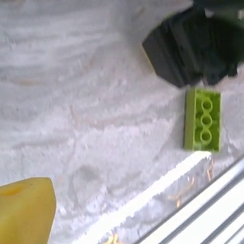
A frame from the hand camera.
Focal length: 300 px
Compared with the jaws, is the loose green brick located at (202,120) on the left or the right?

I'd say right.

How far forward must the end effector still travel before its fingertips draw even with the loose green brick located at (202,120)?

20.3 cm or so.

